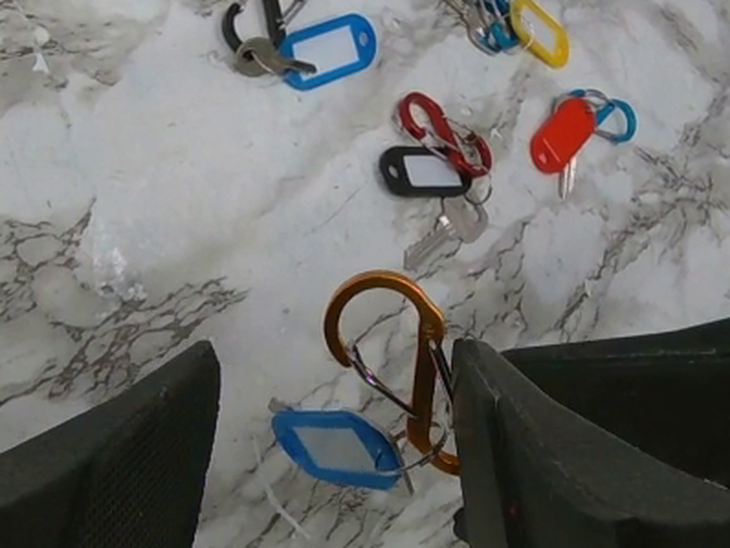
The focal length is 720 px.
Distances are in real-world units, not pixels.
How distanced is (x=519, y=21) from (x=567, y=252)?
11.4 centimetres

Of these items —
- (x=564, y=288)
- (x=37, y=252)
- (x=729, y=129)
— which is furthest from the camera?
(x=729, y=129)

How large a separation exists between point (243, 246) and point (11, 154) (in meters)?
0.08

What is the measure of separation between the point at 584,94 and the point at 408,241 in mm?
144

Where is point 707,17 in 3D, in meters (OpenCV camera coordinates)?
(0.225, -0.169, 0.467)

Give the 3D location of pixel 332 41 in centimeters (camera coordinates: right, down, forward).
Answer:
(-1.2, -9.0, 27.9)

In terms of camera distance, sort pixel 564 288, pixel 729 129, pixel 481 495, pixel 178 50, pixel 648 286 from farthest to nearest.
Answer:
pixel 729 129 → pixel 648 286 → pixel 564 288 → pixel 178 50 → pixel 481 495

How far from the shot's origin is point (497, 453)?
100 mm

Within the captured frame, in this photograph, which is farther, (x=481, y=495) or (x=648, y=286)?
(x=648, y=286)

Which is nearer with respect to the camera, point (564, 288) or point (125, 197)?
point (125, 197)

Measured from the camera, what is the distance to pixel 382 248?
28.5 centimetres

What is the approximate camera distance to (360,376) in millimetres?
269

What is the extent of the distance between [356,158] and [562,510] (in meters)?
0.23

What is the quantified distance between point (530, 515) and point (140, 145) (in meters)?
0.19

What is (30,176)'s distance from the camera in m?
0.21

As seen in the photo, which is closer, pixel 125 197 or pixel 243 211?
pixel 125 197

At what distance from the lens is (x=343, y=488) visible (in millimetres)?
260

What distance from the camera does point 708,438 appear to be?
0.542ft

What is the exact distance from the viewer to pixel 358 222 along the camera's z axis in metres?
0.28

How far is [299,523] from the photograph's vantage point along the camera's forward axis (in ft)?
0.81

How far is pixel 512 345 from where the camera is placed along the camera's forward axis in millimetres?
320

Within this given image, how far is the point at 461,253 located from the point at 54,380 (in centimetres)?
17.0

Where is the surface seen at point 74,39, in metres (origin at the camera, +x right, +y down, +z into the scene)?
(-0.092, -0.074, 0.226)
